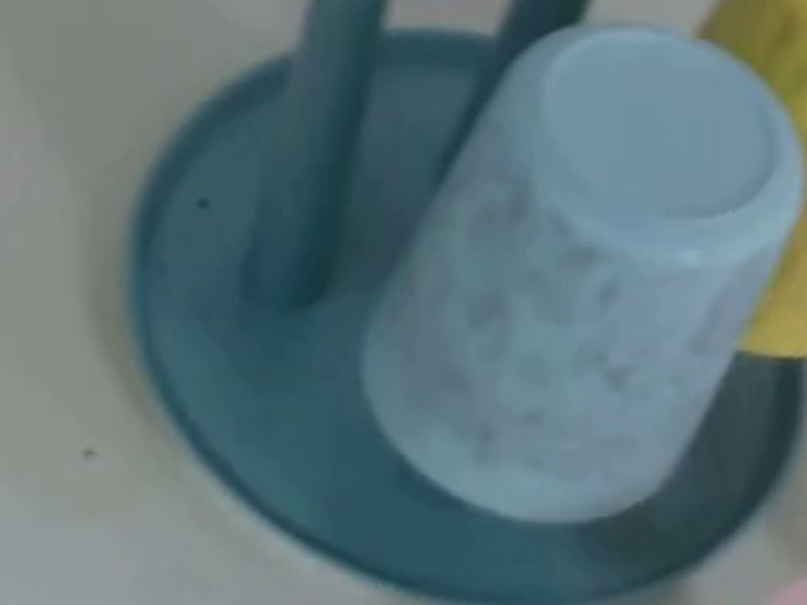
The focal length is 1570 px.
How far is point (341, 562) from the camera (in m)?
0.398
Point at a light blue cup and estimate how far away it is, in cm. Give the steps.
Location: (564, 310)
Opposite edges: (469, 502), (699, 43)
Size in pixels = √((699 − 469)² + (502 − 43)²) = 513 px
Physical size ≈ 10.6 cm
Distance = focal length × physical size ÷ size in pixels = 1570 × 10.6 ÷ 513 = 32.4 cm
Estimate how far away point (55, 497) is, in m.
0.402
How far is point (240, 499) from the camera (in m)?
0.404
